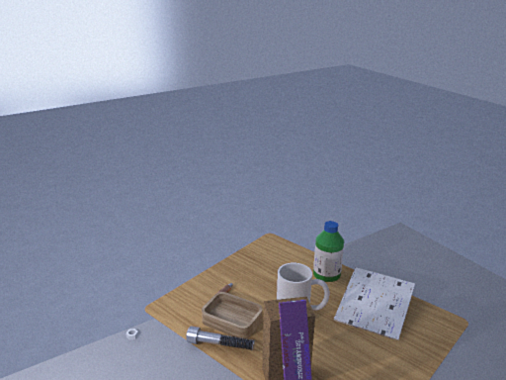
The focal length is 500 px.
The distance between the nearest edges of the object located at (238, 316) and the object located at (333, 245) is 0.183 meters.
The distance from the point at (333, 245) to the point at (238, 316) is 0.254 meters.
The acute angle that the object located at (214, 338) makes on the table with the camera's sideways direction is 13 degrees.
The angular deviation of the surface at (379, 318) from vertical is 75 degrees.
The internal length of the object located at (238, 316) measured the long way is 0.097 meters.
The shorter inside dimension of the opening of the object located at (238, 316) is 0.068 meters.
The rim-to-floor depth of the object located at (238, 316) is 0.022 meters.
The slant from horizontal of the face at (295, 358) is 63 degrees.
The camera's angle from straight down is 64 degrees.
